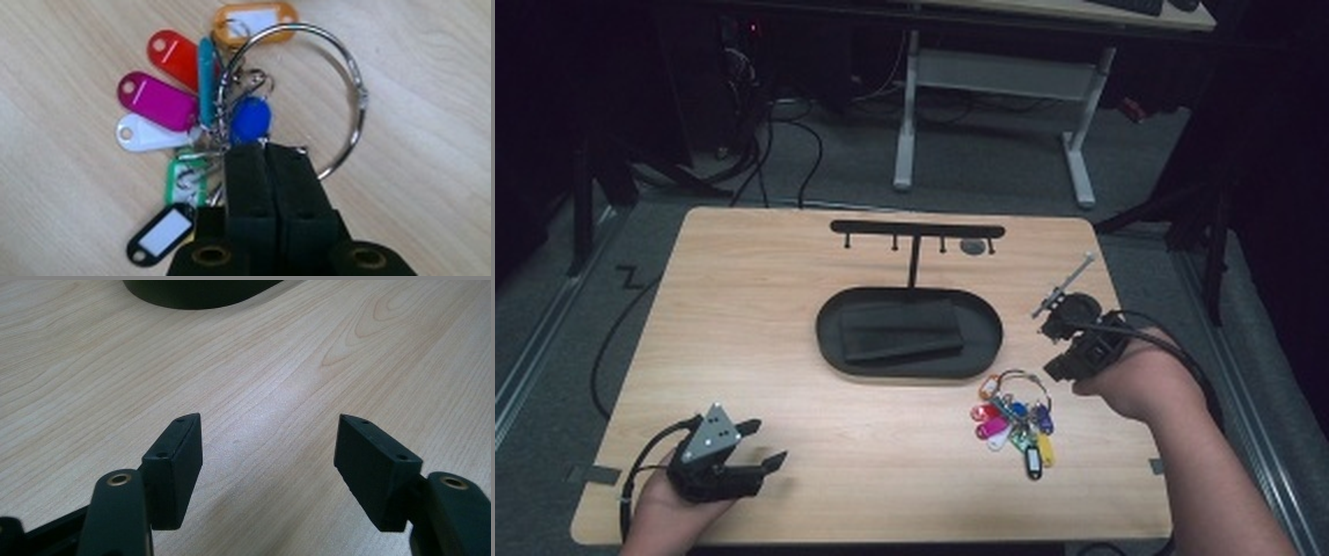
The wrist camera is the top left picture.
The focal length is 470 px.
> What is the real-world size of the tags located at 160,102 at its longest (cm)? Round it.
approximately 5 cm
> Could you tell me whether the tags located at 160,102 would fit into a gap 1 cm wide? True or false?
false
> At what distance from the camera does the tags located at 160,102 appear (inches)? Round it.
approximately 10 in
